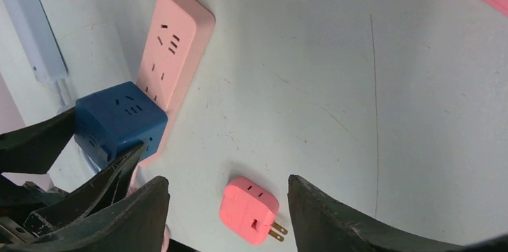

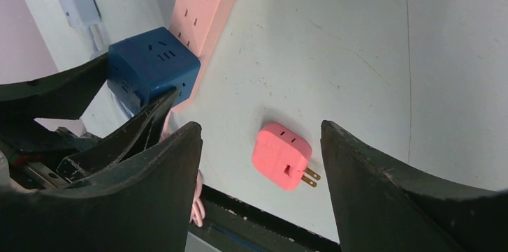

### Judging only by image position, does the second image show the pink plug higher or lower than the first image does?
higher

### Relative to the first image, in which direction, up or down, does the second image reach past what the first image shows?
down

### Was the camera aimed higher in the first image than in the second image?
yes

